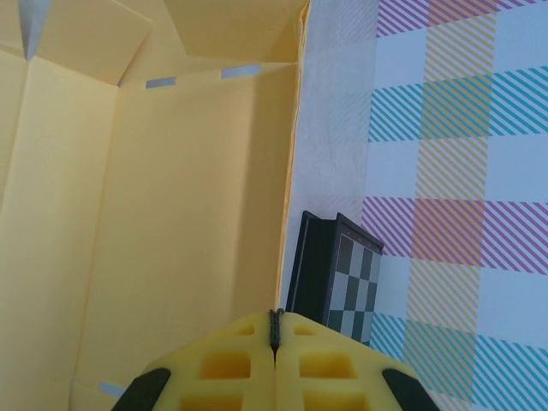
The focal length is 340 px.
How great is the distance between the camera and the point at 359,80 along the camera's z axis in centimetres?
49.2

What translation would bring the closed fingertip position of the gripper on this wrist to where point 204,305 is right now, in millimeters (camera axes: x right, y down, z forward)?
(-32, 10, 62)

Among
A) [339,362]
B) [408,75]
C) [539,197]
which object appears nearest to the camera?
[339,362]

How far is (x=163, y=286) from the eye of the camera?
167 mm

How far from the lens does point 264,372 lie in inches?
2.44

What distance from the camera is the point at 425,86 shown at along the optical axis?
499mm

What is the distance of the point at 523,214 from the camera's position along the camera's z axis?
420 mm

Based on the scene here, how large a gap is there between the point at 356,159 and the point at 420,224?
0.433ft

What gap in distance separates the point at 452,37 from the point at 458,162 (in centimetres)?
18.6

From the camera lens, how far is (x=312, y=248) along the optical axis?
14.04 inches

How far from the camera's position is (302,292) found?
349 millimetres

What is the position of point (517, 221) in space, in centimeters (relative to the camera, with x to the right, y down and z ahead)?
(31.4, 1.9, 42.3)

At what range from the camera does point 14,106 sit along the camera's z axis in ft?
0.520

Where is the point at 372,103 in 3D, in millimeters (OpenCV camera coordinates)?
(166, -167, 541)

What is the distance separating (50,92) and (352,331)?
14.88 inches

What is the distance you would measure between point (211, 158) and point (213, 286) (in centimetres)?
6.0

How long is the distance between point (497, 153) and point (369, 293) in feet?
0.825

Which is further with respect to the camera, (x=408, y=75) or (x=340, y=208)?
(x=408, y=75)

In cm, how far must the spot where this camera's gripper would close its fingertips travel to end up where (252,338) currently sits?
1.9

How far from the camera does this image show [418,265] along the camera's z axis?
0.481m

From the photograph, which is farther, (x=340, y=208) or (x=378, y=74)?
(x=378, y=74)

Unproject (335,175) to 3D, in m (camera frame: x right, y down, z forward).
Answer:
(0.085, -0.041, 0.439)

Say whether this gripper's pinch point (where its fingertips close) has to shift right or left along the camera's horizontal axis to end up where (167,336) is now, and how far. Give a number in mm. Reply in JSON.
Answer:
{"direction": "left", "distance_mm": 51}

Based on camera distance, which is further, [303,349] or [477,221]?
[477,221]

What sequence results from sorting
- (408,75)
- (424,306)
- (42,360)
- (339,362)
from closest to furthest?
(339,362)
(42,360)
(424,306)
(408,75)

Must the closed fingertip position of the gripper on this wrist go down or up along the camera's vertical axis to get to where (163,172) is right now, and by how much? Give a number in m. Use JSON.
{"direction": "up", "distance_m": 0.053}

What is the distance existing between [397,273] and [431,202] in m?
0.114
